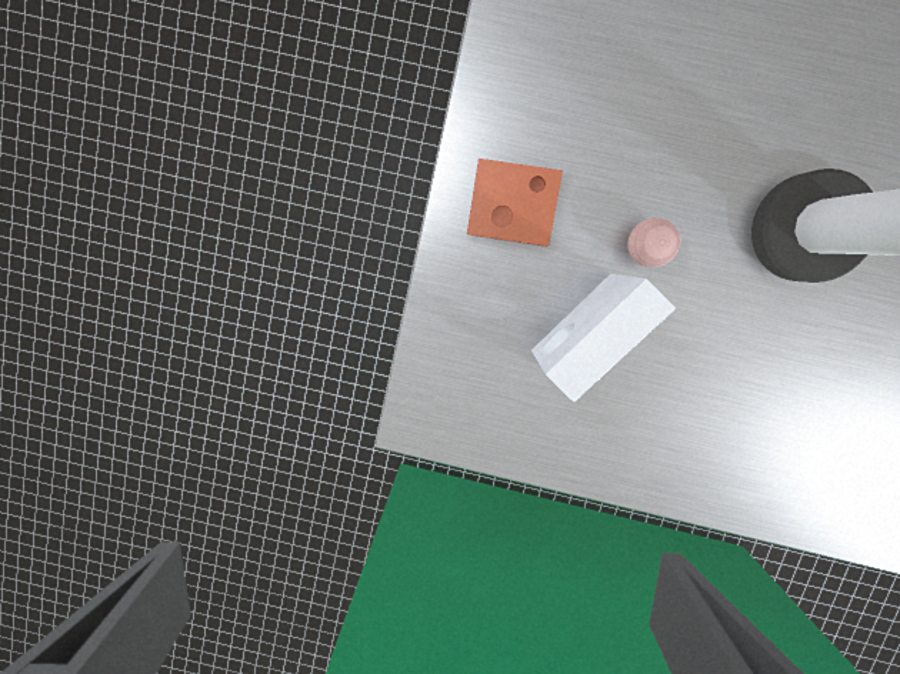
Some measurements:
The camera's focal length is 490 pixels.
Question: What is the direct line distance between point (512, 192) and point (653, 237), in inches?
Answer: 5 inches

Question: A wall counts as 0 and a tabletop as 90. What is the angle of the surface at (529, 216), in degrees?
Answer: 90°

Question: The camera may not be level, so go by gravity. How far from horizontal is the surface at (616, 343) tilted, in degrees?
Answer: 0°

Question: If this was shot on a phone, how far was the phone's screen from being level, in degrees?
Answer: 10°

